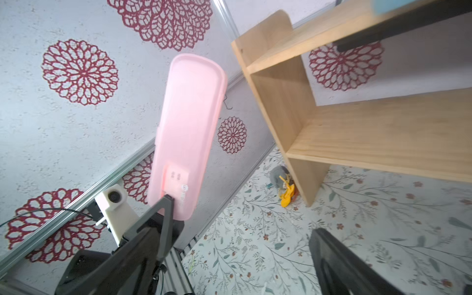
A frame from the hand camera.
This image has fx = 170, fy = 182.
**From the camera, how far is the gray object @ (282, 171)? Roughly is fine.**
0.59 metres

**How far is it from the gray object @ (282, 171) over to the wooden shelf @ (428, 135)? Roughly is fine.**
0.37 metres

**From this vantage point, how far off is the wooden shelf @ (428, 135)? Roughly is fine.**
0.27 metres

